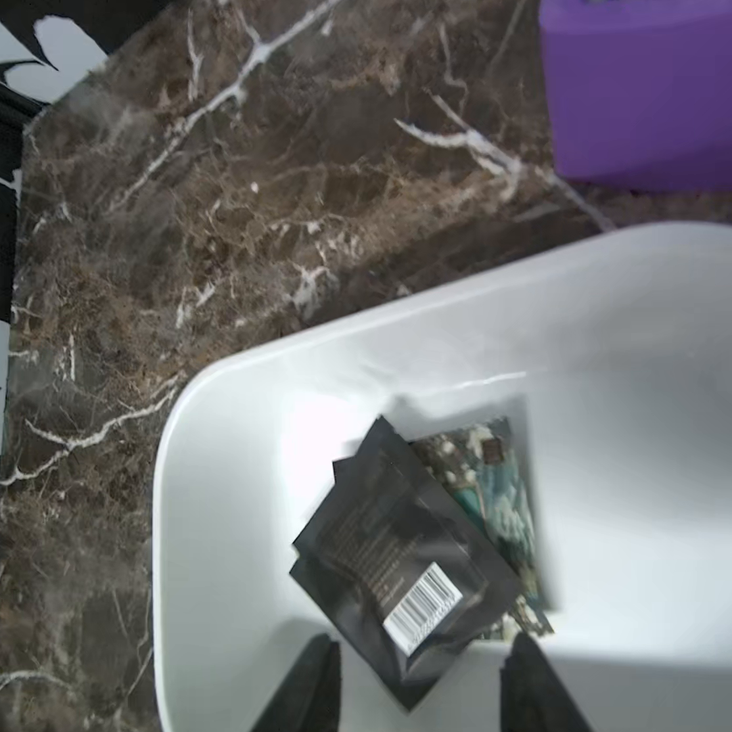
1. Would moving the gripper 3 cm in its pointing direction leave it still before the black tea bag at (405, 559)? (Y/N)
Y
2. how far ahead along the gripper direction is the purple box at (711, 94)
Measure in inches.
3.3 in.
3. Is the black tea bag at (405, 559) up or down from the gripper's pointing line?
The gripper should go down.
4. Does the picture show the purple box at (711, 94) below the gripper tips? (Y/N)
N.
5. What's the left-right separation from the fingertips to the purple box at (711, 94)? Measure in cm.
About 8.2 cm right.
